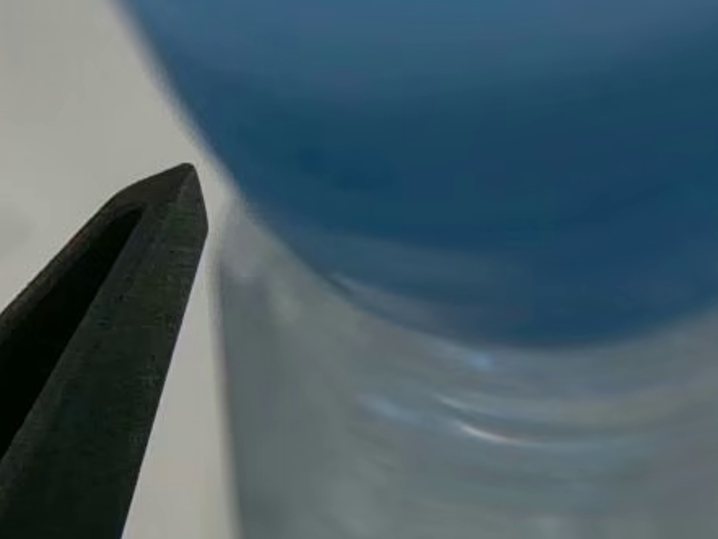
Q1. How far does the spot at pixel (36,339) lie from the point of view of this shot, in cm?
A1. Maybe 10.1 cm.

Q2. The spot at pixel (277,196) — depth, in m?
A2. Roughly 0.254 m from the viewpoint.

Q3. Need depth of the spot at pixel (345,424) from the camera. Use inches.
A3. That's 8.6 in.

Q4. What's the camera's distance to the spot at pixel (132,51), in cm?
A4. It's roughly 29.2 cm from the lens.

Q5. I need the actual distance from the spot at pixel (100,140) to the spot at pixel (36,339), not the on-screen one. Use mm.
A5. Somewhere around 185 mm.

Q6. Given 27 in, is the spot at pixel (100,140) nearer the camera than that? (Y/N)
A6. Y

